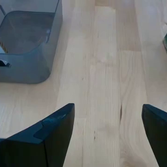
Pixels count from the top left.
1. How far is pixel column 107, row 49 from where the picture was taken?
Maybe 288 mm.
2. am i right that pixel column 130, row 16 is further from camera than pixel column 36, row 93
Write 1 for yes and 0 for no.
1
3. Which has the lower depth value, pixel column 134, row 34 or pixel column 14, row 127?
It looks like pixel column 14, row 127 is nearer.
4. Check if pixel column 11, row 21 is closer to camera than pixel column 139, row 67. Write 1 for yes and 0 for no.
0
5. Distance, pixel column 14, row 127 to pixel column 36, row 93?
I'd say 58 mm.
6. Can you measure pixel column 139, row 67 to pixel column 11, row 21?
276 mm or so.
7. Please determine how far apart pixel column 107, row 49 and pixel column 134, row 34 are.
About 73 mm apart.
